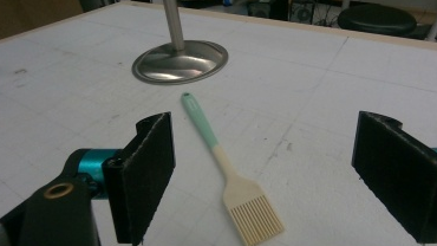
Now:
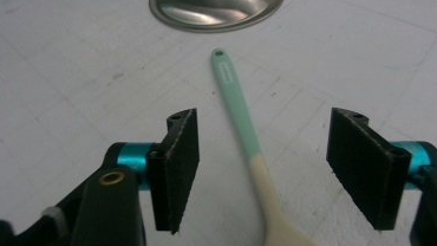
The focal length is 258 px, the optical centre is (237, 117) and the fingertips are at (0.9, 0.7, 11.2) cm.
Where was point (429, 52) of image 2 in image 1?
[321, 80]
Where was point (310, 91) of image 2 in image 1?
[248, 109]
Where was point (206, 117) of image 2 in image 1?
[181, 132]
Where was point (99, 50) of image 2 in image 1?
[98, 102]
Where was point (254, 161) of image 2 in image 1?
[215, 149]
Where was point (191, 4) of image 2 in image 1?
[163, 68]
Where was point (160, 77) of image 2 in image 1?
[146, 113]
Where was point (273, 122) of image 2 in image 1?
[226, 128]
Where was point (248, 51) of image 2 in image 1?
[206, 92]
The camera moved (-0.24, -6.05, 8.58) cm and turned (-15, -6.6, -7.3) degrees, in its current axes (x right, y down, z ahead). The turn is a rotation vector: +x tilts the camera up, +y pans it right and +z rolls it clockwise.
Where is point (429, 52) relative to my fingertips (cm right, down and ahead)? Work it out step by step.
Match in image 1: (321, 80)
Lens distortion: small
Without the rotation = (321, 80) rotated by (15, 6.6, 7.3) degrees = (372, 18)
Parallax in x = 372 - 429 = -57 px
Pixels from centre = 372 - 237 = 135 px
Depth = (focal length · move right - pixels from centre · move ahead) / parallax = (258 · (-0.24) - 135 · 8.58) / (-57) = (-61.92 - 1158.3) / (-57) = -1220.22 / (-57) = 21.4 cm
Right of the camera ≈ 16.1 cm
Down from the camera ≈ -5.5 cm
From the fingertips = (right, down, depth) - fingertips = (16.1, -5.5, 21.4) - (0.9, 0.7, 11.2) = (15.2, -6.2, 10.2) cm
Is that point where the fingertips would close? no
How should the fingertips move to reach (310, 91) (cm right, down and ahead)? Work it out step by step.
Match in image 1: (248, 109)
Lens distortion: small
Without the rotation = (248, 109) rotated by (15, 6.6, 7.3) degrees = (285, 42)
Parallax in y = 42 - 91 = -49 px
Pixels from centre = 42 - 117 = -75 px
Depth = (focal length · move down - pixels from centre · move ahead) / parallax = (258 · (-6.05) - (-75) · 8.58) / (-49) = (-1560.9 - (-643.5)) / (-49) = -917.4 / (-49) = 18.7 cm
Right of the camera = (x - centre x) · depth / focal length = (310 - 237) · 18.7 / 258 = 5.3 cm
Down from the camera = (y - centre y) · depth / focal length = (91 - 117) · 18.7 / 258 = -1.9 cm
From the fingertips = (right, down, depth) - fingertips = (5.3, -1.9, 18.7) - (0.9, 0.7, 11.2) = (4.4, -2.6, 7.5) cm
Is that point where the fingertips would close? no
